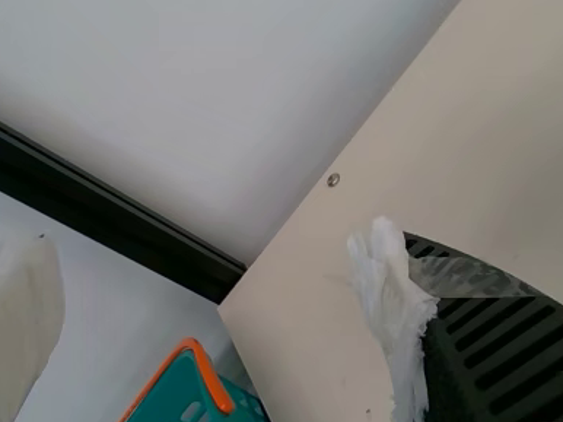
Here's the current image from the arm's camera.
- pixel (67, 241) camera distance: 53.7 cm
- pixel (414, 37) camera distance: 57.4 cm
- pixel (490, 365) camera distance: 8.6 cm
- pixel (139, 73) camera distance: 50.4 cm
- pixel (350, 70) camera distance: 56.9 cm
